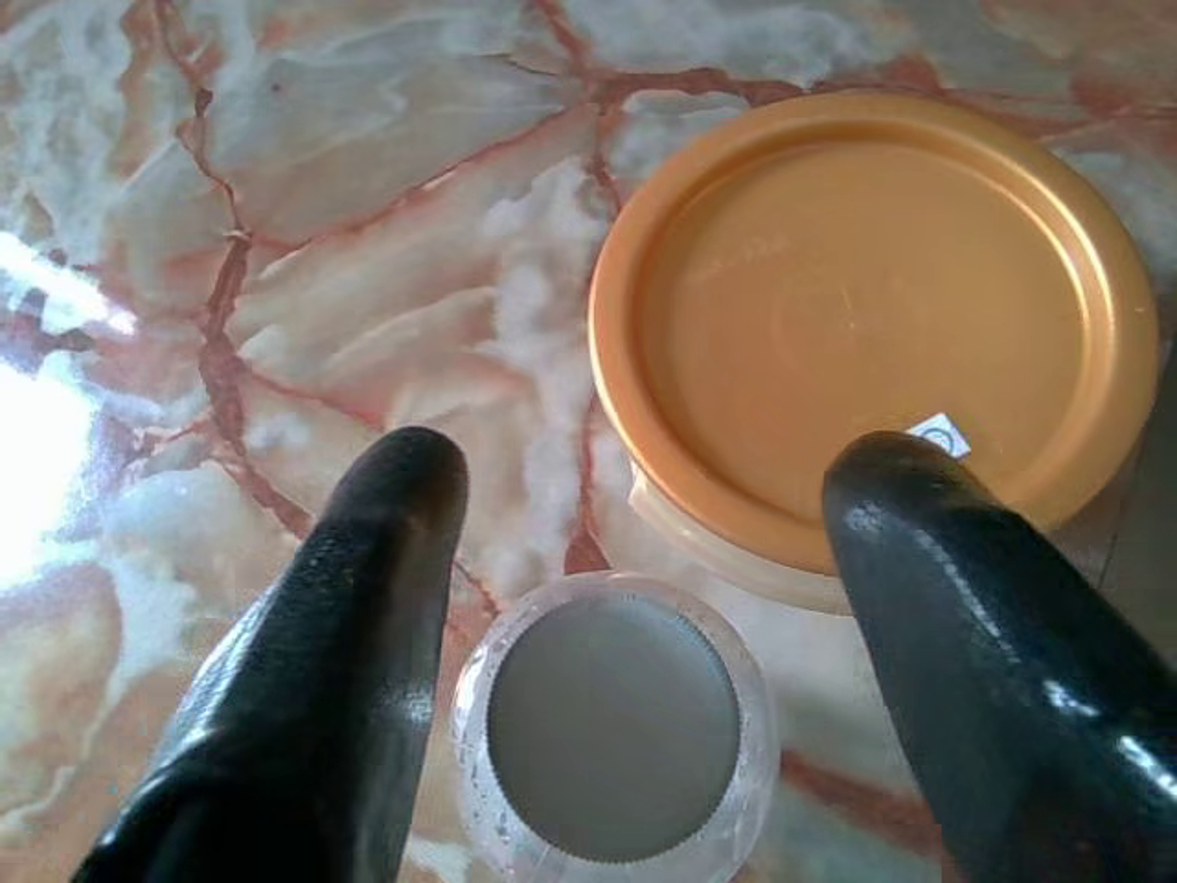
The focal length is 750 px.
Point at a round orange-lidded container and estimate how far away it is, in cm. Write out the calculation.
Position in the image: (885, 315)
Edges: (615, 427), (1128, 233)
Apparent span = √((1128 - 615)² + (427 - 233)²) = 548 px
Real span ≈ 12.5 cm
Distance = focal length · real span / apparent span = 750 · 12.5 / 548 = 17.1 cm
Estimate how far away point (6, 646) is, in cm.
24.1
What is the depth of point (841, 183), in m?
0.192
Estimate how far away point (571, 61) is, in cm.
29.3
